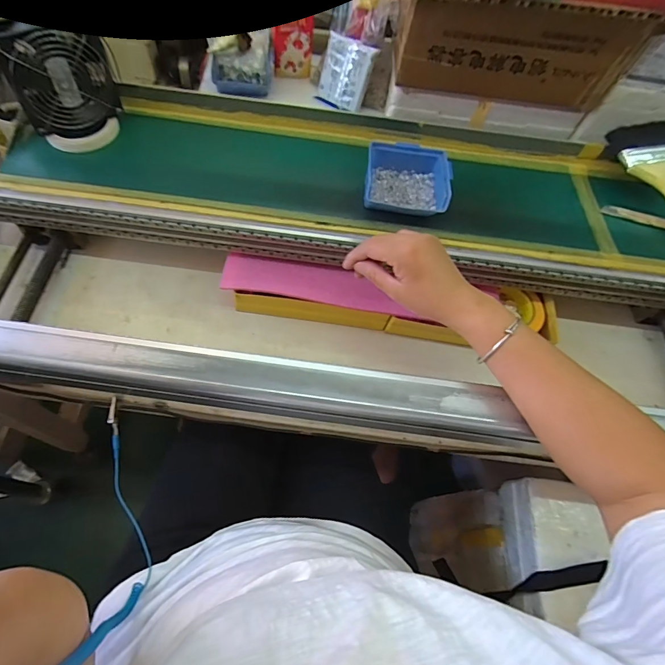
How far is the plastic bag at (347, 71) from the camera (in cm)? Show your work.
Edge pixels: (356, 40), (334, 107)
True size ~ 12.1 cm
Size in the image = sqrt((356 - 334)**2 + (107 - 40)**2) = 71 px
Focal length ~ 390 px
Distance = focal length * true size / size in the image = 390 * 12.1 / 71 = 66.5 cm
